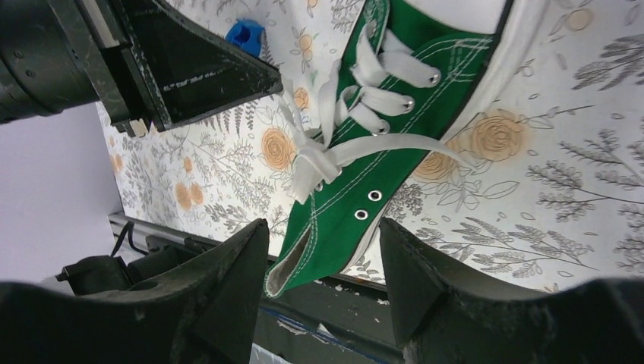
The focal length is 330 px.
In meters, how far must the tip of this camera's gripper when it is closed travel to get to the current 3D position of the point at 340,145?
0.049

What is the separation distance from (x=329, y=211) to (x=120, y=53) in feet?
0.470

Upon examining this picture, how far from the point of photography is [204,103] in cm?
20.9

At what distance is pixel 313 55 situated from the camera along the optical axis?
25.5cm

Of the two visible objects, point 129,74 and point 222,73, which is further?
point 222,73

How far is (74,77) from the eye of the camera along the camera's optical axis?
16.8cm

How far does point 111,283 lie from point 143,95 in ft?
1.084

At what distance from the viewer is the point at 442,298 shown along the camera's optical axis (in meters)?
0.071

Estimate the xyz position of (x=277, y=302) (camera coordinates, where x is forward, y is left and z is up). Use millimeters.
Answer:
(367, 53, -131)

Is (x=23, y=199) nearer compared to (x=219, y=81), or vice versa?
(x=219, y=81)

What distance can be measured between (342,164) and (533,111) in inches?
4.13

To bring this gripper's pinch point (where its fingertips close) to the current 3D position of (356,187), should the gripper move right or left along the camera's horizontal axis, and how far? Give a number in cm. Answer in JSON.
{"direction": "right", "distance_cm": 1.9}

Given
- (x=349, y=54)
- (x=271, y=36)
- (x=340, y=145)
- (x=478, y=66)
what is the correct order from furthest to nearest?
1. (x=271, y=36)
2. (x=349, y=54)
3. (x=340, y=145)
4. (x=478, y=66)

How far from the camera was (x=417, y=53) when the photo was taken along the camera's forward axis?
6.02 inches

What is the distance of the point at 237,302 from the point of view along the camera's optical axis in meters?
0.098

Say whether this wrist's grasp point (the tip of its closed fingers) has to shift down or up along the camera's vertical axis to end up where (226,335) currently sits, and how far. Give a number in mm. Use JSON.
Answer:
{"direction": "down", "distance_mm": 22}

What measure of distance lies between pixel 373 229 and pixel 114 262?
374 mm

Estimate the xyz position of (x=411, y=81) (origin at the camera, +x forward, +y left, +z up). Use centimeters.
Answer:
(15.3, -4.0, 4.9)

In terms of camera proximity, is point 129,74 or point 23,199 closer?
point 129,74

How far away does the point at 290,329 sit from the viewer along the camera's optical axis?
0.360m

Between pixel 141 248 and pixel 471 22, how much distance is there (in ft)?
2.023

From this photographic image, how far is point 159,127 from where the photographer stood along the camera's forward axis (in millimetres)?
192

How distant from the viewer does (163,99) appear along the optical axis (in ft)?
0.615

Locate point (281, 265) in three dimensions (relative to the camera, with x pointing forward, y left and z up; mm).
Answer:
(236, 31, -57)

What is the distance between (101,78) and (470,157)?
8.13 inches

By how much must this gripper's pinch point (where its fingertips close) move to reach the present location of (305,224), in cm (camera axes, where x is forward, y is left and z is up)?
(8.6, 1.3, -0.9)

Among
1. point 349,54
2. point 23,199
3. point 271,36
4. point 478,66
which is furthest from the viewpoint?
point 23,199
